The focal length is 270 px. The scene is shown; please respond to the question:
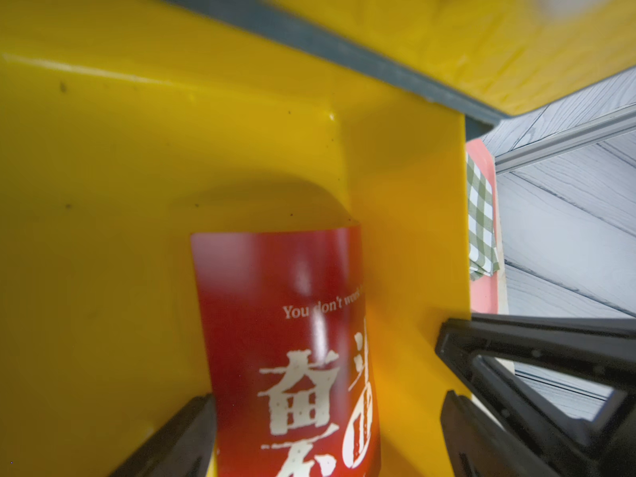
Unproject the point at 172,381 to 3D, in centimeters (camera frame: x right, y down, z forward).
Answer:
(-4.7, 4.4, 8.6)

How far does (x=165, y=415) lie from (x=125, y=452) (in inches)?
0.52

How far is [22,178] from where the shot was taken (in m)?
0.069

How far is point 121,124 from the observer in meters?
0.079

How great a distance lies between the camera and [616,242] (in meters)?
0.465

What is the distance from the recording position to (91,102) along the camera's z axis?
75 mm

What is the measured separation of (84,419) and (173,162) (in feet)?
0.243

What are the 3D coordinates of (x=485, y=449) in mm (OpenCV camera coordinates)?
(46, 54, 70)

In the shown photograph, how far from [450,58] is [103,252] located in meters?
0.102

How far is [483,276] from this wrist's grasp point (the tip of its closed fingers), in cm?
44.0

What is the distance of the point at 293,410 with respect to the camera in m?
0.088

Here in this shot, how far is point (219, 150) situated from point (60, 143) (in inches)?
1.58

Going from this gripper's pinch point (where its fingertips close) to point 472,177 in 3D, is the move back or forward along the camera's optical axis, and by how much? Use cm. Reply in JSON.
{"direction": "forward", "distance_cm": 32.6}

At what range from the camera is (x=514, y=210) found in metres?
0.580

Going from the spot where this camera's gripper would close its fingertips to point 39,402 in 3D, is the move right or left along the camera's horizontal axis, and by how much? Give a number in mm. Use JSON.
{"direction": "left", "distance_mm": 74}

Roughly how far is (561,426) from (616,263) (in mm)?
581

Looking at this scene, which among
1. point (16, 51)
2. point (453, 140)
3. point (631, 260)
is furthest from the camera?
point (631, 260)

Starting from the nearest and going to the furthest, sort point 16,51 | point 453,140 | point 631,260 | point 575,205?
1. point 16,51
2. point 453,140
3. point 631,260
4. point 575,205

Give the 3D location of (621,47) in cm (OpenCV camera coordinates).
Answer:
(6.6, -3.9, 6.0)

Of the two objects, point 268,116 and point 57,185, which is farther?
point 268,116

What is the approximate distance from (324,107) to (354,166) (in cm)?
2.6

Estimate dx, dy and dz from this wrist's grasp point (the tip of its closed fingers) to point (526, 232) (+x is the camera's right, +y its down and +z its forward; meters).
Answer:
(0.439, -0.067, 0.466)

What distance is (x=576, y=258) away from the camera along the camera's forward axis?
499 millimetres

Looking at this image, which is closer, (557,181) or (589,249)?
(589,249)

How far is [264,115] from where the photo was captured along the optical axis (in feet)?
0.330

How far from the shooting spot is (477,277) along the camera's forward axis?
404 millimetres

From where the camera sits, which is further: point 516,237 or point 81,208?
point 516,237
